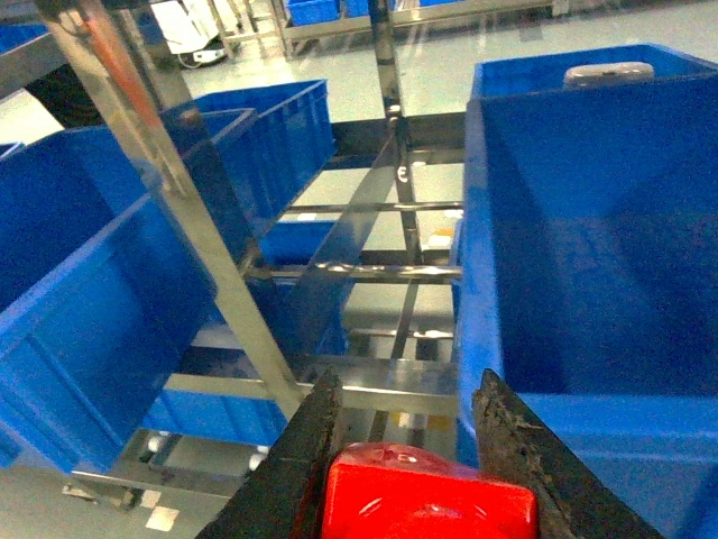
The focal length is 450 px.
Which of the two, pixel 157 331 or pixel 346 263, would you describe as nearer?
pixel 157 331

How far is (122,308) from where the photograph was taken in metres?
0.397

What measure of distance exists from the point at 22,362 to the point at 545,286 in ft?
1.550

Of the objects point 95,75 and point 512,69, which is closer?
point 95,75

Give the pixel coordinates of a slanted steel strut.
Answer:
(169, 181)

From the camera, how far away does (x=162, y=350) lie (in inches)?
17.91

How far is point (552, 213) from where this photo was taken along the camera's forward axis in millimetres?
597

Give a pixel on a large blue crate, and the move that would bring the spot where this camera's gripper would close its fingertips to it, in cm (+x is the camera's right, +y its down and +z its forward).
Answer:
(595, 225), offset (28.3, -9.4, 47.2)

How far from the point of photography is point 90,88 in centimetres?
25.5

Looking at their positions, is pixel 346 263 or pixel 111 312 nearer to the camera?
pixel 111 312

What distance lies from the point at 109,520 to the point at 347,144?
1082 mm

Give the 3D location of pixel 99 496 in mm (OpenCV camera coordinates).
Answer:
(-618, 500, 1030)

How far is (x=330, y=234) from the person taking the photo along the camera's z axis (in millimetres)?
591

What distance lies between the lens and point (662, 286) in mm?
463

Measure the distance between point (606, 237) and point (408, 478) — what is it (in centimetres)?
56.3

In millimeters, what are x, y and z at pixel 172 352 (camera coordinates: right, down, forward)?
(-205, 76, 472)

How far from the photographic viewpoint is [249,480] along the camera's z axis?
0.212 feet

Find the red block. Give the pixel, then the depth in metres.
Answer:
(426, 499), 0.068 metres

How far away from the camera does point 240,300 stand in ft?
1.186

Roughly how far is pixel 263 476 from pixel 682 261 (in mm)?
559
